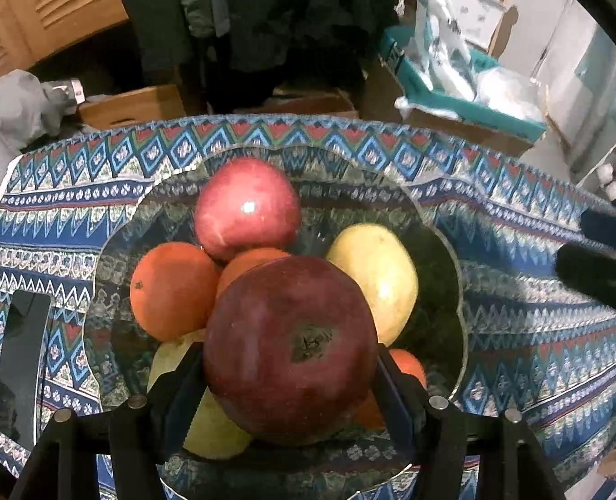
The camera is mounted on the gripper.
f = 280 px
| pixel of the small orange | (411, 364) |
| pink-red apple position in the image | (245, 208) |
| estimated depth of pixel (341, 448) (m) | 0.151 |
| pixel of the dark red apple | (291, 353) |
